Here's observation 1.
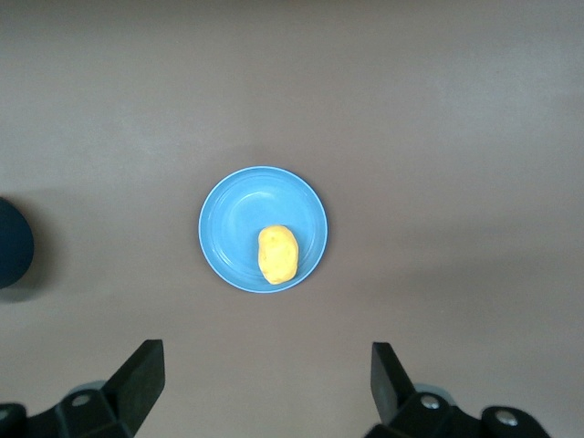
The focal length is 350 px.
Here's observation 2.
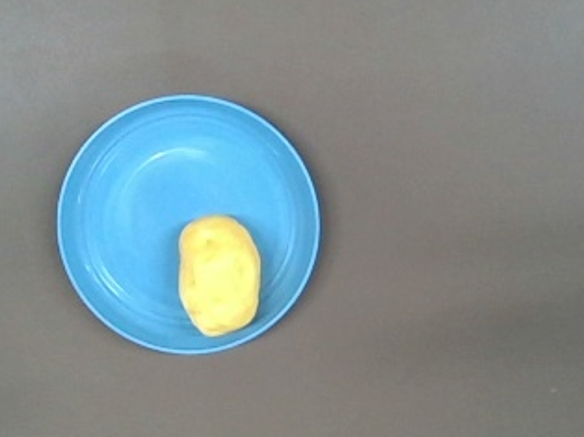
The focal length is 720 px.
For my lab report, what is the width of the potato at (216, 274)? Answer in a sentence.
It's about 6.0 centimetres across.

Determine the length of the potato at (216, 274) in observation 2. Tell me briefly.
9.0 centimetres or so.

